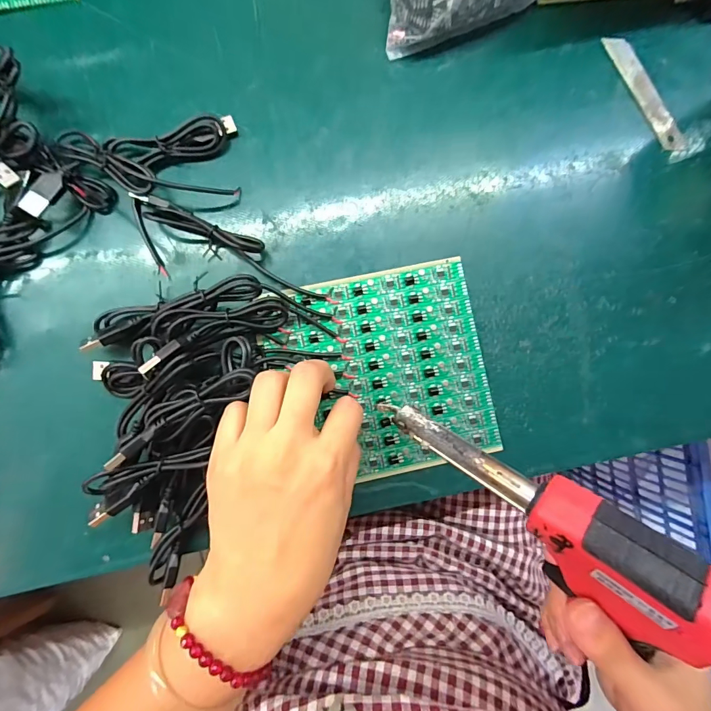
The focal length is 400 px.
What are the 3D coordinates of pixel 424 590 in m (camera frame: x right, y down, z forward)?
(0.056, 0.191, 0.321)

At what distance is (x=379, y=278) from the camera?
283 mm

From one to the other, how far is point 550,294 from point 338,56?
233mm

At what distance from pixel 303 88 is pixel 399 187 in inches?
3.93

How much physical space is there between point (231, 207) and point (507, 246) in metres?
0.203

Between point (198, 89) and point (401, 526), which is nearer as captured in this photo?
point (198, 89)

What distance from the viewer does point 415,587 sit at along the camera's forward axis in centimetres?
32.4

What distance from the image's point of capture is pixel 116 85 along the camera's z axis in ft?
0.926

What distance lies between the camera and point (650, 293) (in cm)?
29.4

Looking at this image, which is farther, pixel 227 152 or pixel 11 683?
pixel 11 683

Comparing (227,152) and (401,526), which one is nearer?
(227,152)

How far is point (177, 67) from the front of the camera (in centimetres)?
28.2

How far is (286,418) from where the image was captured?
8.09 inches

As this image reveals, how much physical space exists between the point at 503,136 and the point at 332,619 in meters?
0.390

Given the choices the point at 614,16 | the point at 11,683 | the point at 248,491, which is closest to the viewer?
the point at 248,491

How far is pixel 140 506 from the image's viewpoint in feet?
0.793

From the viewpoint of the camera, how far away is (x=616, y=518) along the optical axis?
0.587ft

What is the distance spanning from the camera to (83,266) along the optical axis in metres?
0.273

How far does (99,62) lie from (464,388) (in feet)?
1.146

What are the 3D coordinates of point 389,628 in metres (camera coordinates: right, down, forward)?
(0.026, 0.203, 0.294)

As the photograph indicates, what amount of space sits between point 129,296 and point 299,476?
17.9 cm

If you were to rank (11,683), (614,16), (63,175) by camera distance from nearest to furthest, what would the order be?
(63,175)
(614,16)
(11,683)

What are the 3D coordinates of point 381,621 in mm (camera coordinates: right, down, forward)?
(20, 200, 298)
